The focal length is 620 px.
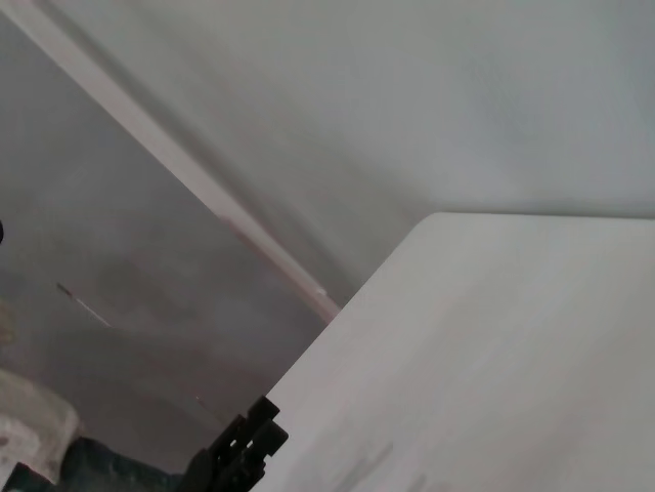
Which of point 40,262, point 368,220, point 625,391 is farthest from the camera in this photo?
point 40,262

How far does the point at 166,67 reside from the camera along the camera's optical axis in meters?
0.927

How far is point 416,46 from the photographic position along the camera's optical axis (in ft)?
1.771

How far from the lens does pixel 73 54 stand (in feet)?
3.550

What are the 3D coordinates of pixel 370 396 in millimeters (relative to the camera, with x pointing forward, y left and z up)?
(571, -34, -137)

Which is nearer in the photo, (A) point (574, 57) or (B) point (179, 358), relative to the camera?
(A) point (574, 57)

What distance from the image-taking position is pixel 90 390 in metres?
1.358

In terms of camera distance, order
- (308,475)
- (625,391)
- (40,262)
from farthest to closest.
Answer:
(40,262)
(308,475)
(625,391)

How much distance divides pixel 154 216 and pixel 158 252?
0.079 meters

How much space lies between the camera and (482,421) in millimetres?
447

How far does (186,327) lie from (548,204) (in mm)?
951

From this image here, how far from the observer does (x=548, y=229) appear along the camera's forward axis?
0.561 metres

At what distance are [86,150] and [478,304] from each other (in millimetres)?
903

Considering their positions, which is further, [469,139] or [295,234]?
[295,234]

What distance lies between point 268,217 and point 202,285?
0.256 meters

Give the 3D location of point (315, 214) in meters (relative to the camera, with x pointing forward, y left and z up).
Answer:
(1.012, 0.031, 0.054)

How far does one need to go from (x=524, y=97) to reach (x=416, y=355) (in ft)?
0.788

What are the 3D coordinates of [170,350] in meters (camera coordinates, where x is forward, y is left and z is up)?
(1.367, 0.360, -0.225)

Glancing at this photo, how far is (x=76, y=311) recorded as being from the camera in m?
1.291

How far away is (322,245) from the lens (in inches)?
43.65

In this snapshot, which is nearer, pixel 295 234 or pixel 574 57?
pixel 574 57

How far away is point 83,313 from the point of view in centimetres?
129.5

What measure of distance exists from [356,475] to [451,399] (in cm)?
10.0
